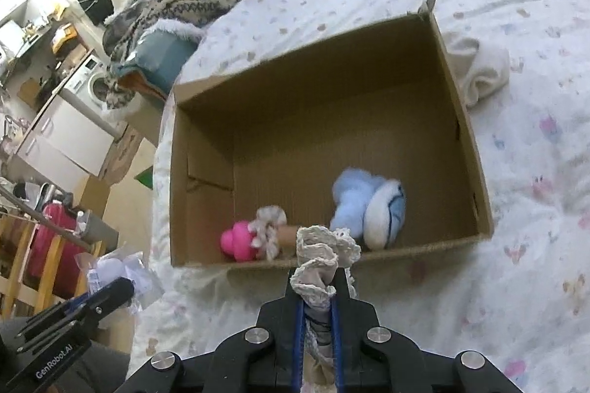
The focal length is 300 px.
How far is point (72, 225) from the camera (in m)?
1.490
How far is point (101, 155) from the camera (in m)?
2.258
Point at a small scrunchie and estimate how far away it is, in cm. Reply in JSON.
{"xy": [268, 227], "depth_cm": 31.8}
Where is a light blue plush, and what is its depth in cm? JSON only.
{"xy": [369, 208], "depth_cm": 23.7}
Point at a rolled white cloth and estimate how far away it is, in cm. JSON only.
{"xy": [481, 68], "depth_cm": 26.5}
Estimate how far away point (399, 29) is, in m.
0.219
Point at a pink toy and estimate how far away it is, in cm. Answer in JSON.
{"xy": [239, 242], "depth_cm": 31.4}
